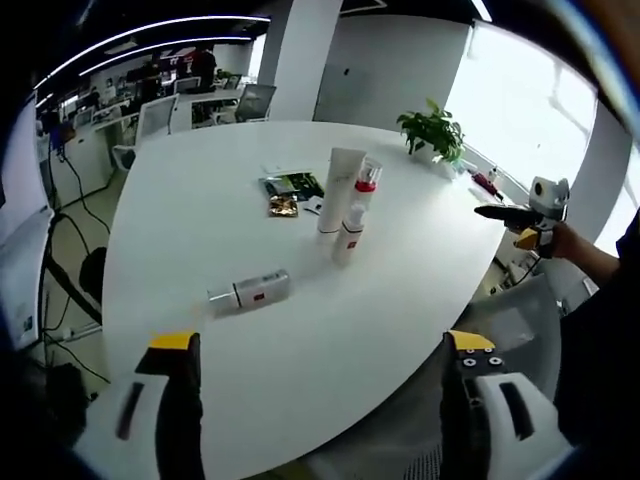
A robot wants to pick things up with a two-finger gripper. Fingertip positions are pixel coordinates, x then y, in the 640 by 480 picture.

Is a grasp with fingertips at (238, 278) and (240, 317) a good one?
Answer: Yes

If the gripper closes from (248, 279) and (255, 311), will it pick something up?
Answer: Yes

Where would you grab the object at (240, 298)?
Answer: [[246, 275], [254, 316]]

